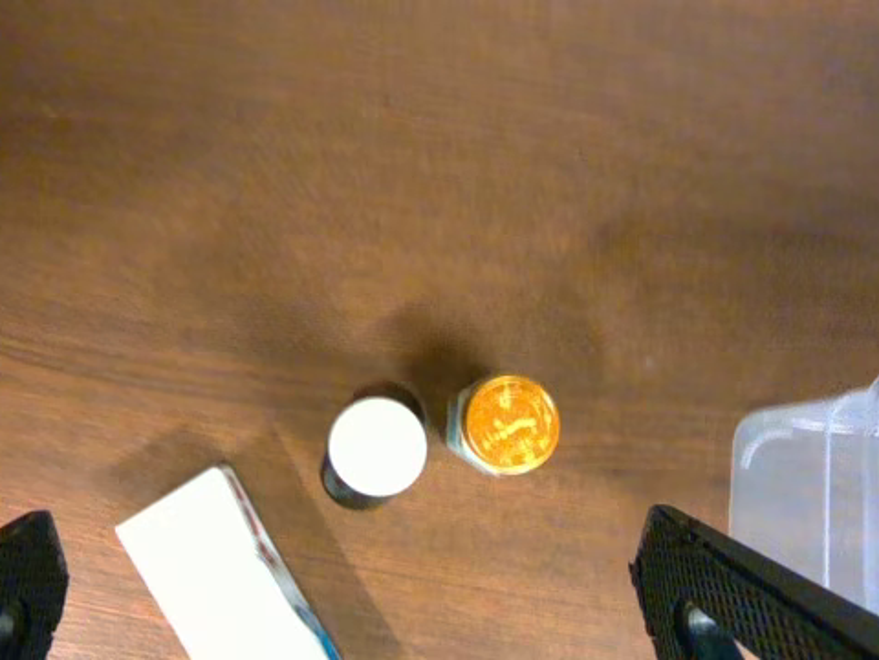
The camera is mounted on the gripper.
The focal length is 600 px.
(1) Please estimate how far the white cap at (x=376, y=433) lies ahead of the gripper tips along its pointing axis.
Solution: 8 cm
(2) I need to know whether the gold-lidded jar at (x=506, y=420) is less than 40 cm from the hand's fingertips. Answer yes or no.
Solution: yes
